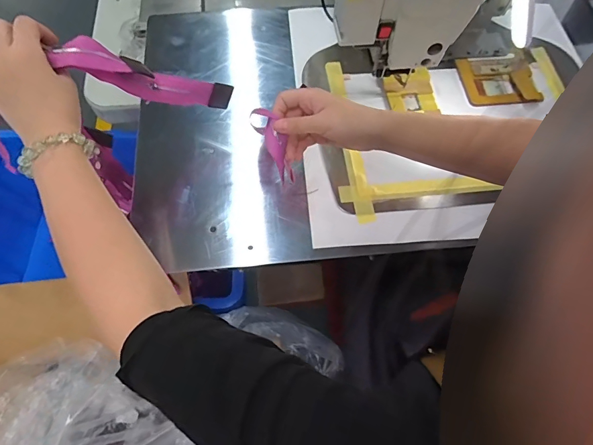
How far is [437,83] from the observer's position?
0.608 meters

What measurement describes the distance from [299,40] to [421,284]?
0.432m

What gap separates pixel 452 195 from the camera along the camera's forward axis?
1.714ft

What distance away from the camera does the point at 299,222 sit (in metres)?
0.504

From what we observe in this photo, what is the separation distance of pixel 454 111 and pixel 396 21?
0.206 m

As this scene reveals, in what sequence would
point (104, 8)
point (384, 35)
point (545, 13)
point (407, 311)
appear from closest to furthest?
point (384, 35), point (407, 311), point (545, 13), point (104, 8)

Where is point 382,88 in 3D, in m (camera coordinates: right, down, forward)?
(0.130, -0.202, 0.586)

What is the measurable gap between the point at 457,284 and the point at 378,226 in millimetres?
168

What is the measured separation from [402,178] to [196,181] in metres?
0.300

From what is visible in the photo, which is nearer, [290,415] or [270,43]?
[290,415]

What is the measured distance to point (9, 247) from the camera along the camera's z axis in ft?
2.539

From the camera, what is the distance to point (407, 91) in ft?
1.942

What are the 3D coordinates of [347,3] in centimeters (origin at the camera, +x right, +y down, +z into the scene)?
(5.5, -23.5, 41.6)

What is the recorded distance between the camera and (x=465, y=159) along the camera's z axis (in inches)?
17.10

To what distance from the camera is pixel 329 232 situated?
496mm

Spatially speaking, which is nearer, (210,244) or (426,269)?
(210,244)

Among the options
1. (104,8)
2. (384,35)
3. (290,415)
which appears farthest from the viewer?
(104,8)

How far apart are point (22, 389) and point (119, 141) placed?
18.03 inches

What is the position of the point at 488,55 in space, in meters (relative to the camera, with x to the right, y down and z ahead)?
(0.314, -0.274, 0.635)

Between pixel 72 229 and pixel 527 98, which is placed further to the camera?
pixel 527 98

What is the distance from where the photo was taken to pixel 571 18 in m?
0.712

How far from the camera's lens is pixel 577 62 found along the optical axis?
65.5 cm

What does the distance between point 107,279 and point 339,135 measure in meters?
0.271
